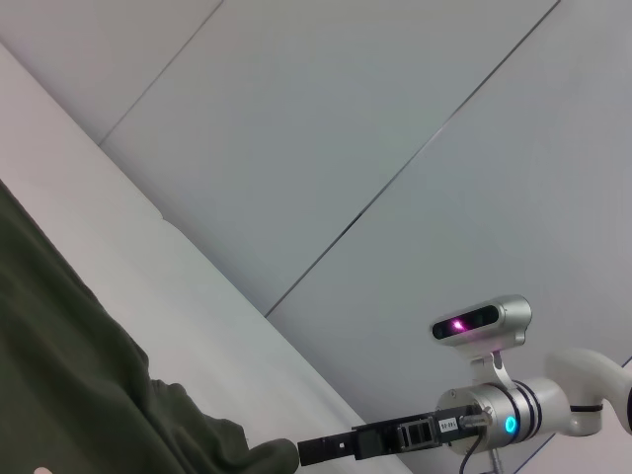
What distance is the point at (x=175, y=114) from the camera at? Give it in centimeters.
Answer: 96cm
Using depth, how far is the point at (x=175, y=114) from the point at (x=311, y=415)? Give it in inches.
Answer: 21in
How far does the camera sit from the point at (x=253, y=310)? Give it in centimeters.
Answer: 83cm
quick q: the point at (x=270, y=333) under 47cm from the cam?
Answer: no
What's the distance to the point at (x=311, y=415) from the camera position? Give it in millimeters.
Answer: 665mm
